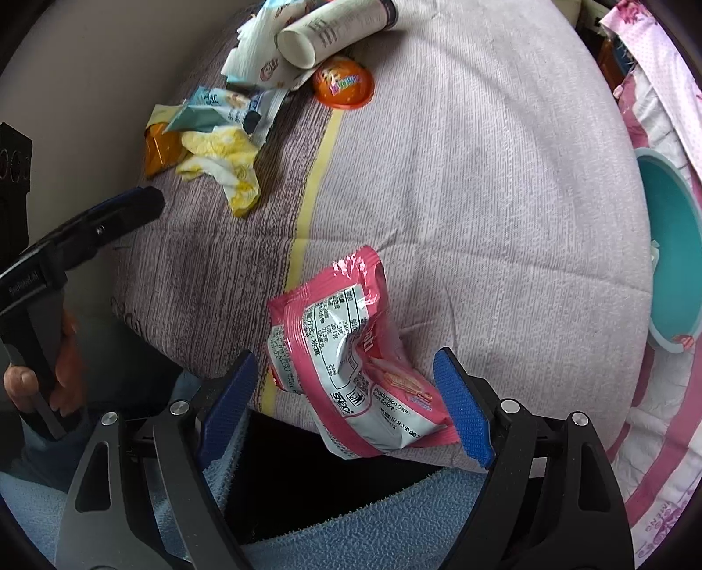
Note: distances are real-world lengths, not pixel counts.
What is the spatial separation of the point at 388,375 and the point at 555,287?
11.1cm

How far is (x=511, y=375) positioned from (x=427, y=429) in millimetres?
62

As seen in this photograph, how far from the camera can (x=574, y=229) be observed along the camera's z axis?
12.1 cm

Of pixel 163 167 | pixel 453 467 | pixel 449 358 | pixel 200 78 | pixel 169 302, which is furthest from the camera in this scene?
pixel 200 78

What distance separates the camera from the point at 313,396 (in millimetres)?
104

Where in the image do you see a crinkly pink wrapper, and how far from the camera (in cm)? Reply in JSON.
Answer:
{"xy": [351, 350], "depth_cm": 10.4}

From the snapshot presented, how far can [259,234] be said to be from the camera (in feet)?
0.621

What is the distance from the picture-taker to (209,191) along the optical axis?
215 mm

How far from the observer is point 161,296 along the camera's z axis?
0.727 feet

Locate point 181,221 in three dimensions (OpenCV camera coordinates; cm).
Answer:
(-16.0, -6.0, 22.3)

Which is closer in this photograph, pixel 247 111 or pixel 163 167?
pixel 247 111

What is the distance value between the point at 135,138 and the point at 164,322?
0.367 metres

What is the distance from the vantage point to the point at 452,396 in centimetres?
9.1

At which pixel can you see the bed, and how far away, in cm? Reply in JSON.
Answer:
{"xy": [460, 197], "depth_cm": 14.7}

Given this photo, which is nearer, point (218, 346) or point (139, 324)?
point (218, 346)

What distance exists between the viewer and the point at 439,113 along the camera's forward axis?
15.6cm

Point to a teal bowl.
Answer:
(671, 246)

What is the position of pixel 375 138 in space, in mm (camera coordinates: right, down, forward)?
(20, -102, 169)

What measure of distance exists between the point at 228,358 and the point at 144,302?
0.143 metres

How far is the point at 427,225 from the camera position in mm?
152
